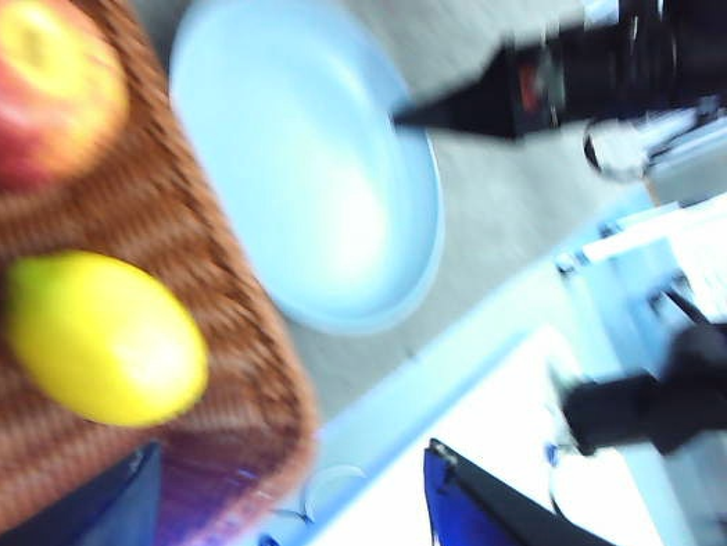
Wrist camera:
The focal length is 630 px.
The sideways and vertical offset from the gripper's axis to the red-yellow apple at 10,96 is 9.1 cm left and 7.2 cm up.
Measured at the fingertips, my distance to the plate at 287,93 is 32.9 cm.
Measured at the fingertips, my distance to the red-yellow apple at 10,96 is 15.5 cm.
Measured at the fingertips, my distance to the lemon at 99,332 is 11.5 cm.
